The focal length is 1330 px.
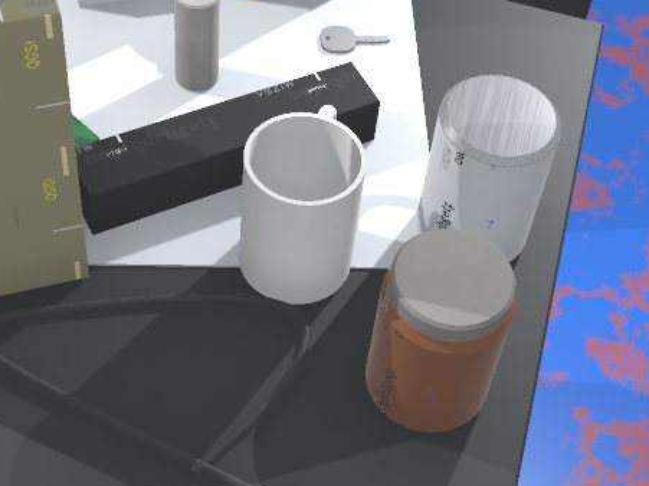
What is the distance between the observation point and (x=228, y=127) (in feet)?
2.817

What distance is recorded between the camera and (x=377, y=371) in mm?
760

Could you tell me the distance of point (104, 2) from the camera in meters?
0.973

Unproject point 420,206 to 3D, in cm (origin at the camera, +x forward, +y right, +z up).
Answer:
(85.1, 6.2, 2.4)

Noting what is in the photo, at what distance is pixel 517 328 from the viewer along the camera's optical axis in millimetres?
830

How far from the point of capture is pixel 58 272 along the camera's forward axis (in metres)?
0.812

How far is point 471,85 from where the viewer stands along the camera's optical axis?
800 mm

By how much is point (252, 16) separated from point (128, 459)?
37.2cm

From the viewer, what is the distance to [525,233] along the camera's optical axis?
84.2cm

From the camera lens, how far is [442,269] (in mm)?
715

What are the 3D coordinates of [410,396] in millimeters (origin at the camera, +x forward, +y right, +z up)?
(747, 49, -87)

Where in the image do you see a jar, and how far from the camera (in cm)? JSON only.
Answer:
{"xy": [439, 329], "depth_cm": 69.5}
